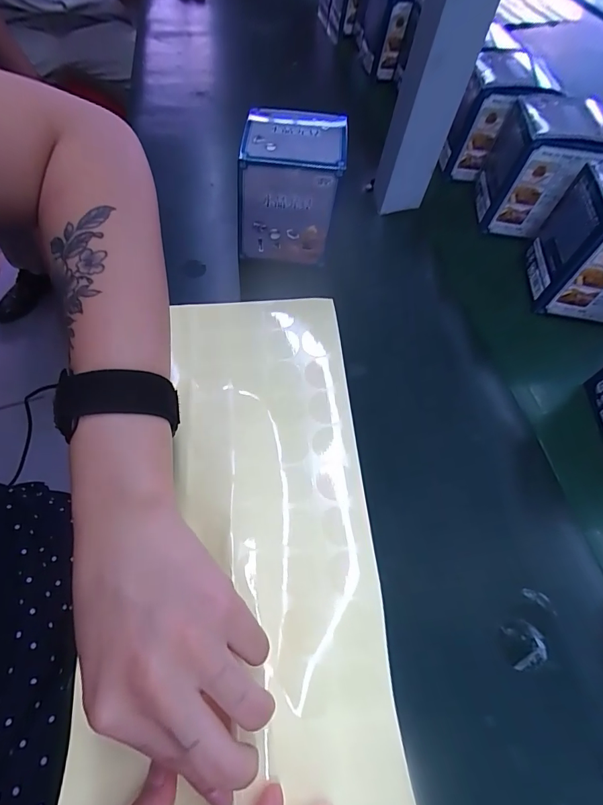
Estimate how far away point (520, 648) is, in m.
0.228
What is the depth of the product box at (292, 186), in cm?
36.8
